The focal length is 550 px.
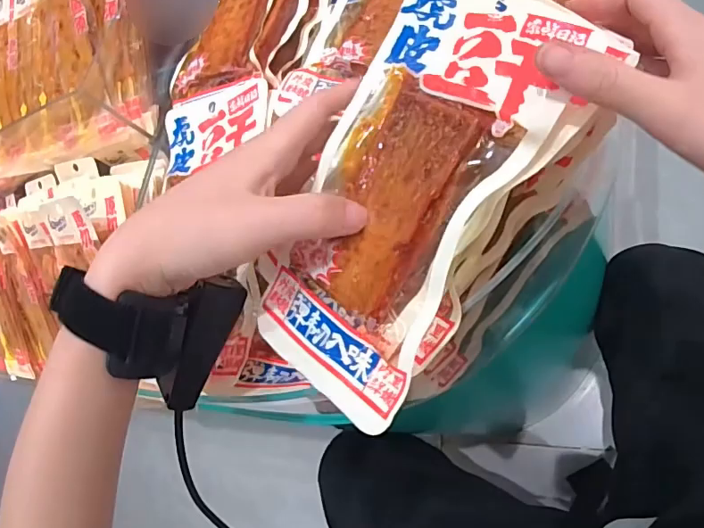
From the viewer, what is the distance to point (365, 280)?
0.23 meters

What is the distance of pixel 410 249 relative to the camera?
217 mm

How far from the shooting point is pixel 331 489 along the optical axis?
0.59 m

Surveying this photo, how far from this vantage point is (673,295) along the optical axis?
467 mm

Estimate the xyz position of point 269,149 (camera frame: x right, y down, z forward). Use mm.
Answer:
(-36, -48, 228)

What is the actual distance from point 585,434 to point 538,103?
0.68 metres

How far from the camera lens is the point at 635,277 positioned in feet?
1.69

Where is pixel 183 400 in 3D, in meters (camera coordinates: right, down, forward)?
(-0.091, 0.066, 0.273)

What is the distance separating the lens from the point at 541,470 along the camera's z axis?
0.72m

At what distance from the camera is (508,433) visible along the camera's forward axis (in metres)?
0.78

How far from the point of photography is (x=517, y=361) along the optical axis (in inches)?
24.40

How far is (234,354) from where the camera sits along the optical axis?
1.033ft

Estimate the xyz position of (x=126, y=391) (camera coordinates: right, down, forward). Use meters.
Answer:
(-0.111, 0.055, 0.243)
